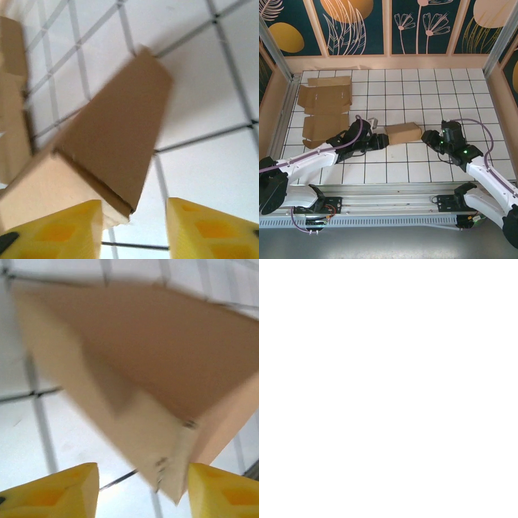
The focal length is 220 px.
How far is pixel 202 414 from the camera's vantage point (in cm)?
8.6

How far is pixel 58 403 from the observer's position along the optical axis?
7.78 inches

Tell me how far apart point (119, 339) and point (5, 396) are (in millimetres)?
109

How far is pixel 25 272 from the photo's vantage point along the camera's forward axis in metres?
0.19

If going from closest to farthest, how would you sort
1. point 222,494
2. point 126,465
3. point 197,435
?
point 222,494 → point 197,435 → point 126,465

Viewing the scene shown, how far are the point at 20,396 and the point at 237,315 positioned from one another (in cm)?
19.3

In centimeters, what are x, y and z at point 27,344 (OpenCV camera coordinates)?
(-8.1, -3.5, 18.2)

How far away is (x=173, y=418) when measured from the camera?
83mm

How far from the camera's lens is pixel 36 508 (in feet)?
0.20

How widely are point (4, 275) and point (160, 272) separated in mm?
193

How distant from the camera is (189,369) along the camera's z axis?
109mm

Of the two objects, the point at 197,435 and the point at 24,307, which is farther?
the point at 24,307

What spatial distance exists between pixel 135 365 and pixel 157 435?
0.03 meters

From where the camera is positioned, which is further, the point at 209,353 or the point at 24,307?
the point at 24,307

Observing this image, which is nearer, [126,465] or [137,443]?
[137,443]

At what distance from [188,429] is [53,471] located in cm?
14.7

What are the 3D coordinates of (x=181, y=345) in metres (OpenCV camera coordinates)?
(0.030, -0.025, 0.127)

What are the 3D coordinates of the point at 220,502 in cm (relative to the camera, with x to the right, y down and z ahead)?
(2.5, 3.1, 6.0)

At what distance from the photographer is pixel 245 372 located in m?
0.12

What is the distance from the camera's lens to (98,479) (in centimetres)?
9.4

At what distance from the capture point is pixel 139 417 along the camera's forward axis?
0.10m

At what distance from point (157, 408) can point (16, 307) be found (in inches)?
6.30

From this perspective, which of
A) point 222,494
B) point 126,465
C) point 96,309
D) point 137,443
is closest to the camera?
point 222,494
